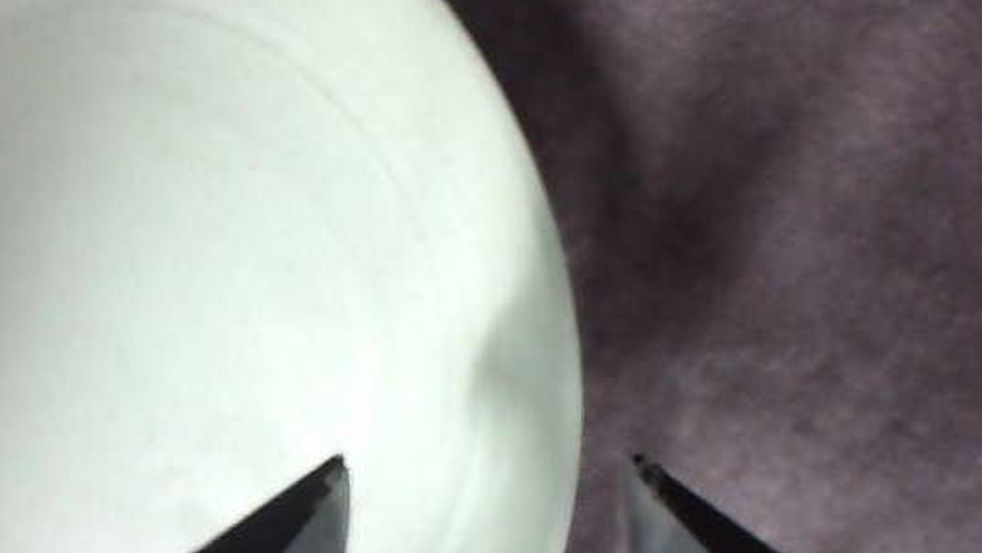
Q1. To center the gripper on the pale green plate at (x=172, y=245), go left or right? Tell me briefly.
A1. Easy: left.

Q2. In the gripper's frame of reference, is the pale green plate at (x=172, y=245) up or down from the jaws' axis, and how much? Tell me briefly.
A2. About 2.4 centimeters up.

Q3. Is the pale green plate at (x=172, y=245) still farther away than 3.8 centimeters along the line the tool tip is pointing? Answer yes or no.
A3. yes

